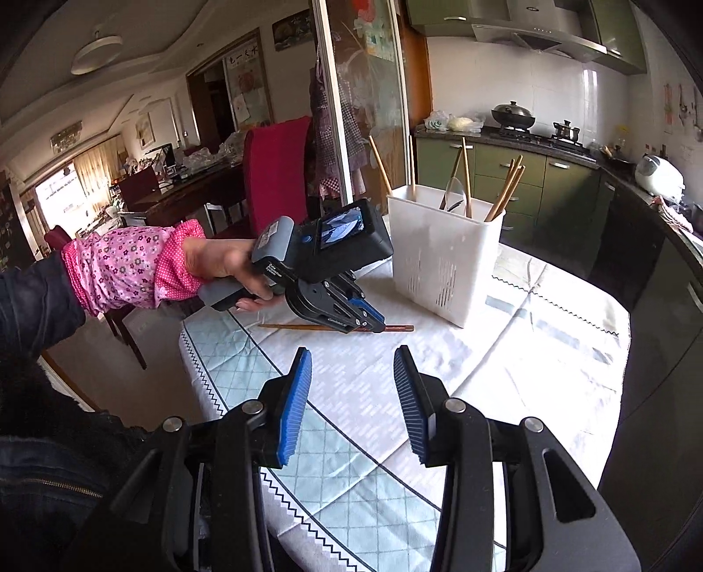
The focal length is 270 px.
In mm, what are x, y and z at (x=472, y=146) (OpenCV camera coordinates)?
(776, -907, 1403)

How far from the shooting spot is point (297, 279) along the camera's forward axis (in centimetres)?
24.4

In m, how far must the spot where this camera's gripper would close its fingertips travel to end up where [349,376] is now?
0.20

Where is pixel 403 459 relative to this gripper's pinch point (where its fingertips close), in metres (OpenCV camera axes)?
(0.051, 0.127, 0.094)

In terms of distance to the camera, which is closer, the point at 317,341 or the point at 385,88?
the point at 317,341

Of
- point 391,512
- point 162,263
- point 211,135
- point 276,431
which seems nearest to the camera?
point 276,431

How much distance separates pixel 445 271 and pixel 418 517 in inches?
10.70

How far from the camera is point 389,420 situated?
26.0 cm

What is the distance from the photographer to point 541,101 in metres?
1.27

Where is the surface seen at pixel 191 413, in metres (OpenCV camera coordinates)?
(-0.752, 0.584, 1.036)

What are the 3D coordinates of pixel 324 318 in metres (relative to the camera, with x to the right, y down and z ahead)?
(-0.024, 0.027, 0.264)

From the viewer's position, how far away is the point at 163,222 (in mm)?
1216

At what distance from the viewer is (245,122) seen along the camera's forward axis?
2848 mm

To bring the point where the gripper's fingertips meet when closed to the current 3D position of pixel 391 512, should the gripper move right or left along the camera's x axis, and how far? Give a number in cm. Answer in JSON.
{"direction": "right", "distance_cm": 3.7}

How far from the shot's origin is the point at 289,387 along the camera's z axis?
8.7 cm

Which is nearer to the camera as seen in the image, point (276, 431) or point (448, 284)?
point (276, 431)

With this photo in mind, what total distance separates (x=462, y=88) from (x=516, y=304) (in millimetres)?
2102

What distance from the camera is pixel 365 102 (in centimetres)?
103.5

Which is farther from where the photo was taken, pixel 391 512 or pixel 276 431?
pixel 391 512

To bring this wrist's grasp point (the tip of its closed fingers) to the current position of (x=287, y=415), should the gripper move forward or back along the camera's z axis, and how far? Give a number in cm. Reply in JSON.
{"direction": "back", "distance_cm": 5.4}

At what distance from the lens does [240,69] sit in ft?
7.67

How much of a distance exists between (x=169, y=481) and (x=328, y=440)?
23.6cm

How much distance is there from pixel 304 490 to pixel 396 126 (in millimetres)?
1663

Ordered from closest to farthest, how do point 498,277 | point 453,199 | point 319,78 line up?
point 453,199 < point 498,277 < point 319,78

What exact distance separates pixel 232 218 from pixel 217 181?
0.86 meters

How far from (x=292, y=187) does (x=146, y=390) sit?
1.39 m

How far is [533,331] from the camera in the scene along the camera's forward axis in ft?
1.03
